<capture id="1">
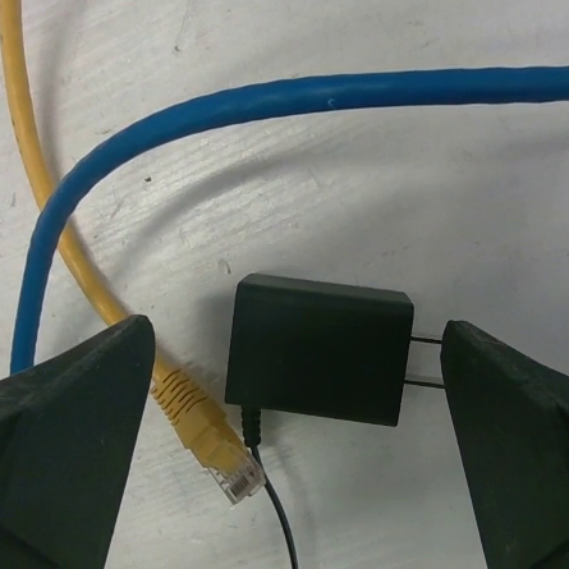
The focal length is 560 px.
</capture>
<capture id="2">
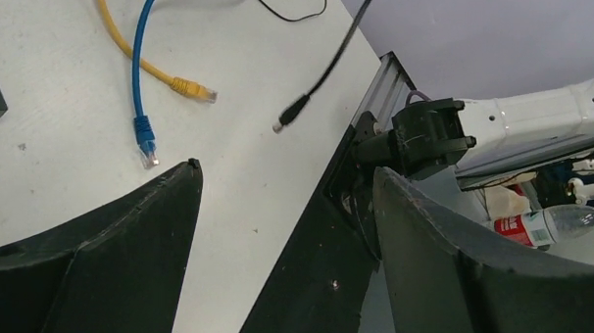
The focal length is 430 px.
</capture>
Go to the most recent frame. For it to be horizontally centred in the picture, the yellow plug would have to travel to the right.
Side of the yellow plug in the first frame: left.
